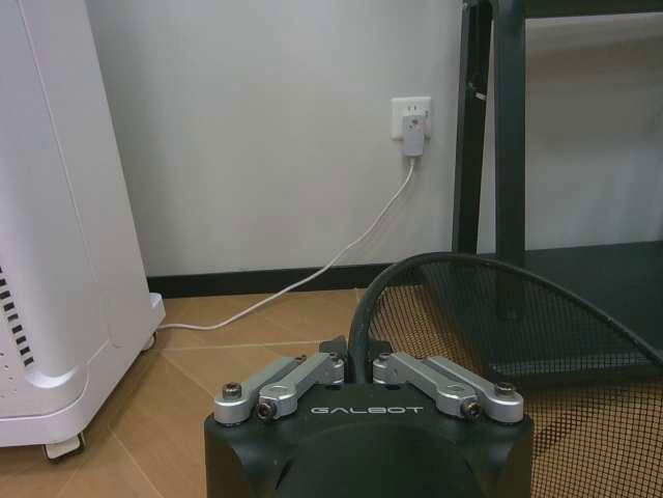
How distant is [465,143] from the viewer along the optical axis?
2.509 ft

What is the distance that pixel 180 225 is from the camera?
3.120 ft

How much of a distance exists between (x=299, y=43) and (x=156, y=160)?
0.397 metres

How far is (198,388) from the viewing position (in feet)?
2.216

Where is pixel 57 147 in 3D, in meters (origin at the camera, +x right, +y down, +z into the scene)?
(-0.337, -0.133, 0.500)

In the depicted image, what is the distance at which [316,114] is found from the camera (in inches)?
34.33

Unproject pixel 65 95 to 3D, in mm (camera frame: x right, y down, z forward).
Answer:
(-343, -206, 524)

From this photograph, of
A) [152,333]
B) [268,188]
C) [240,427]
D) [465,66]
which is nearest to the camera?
[240,427]

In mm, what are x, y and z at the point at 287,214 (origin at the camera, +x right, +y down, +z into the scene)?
(-101, -95, 945)

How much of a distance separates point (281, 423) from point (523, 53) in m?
0.655

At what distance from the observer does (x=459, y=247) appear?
0.829 m

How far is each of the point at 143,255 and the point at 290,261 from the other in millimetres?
351

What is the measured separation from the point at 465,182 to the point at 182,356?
63.4cm

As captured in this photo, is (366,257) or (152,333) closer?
(152,333)

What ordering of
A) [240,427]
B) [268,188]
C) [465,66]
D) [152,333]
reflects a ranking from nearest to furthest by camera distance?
[240,427], [465,66], [152,333], [268,188]

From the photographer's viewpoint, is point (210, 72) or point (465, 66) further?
point (210, 72)

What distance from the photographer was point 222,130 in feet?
2.887

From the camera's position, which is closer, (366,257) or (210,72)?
(210,72)

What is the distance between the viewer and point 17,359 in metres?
0.460

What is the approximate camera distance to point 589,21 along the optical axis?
0.818 meters

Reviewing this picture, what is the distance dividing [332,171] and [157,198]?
1.314 feet

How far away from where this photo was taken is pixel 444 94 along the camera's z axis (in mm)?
862

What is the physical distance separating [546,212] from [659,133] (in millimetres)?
286
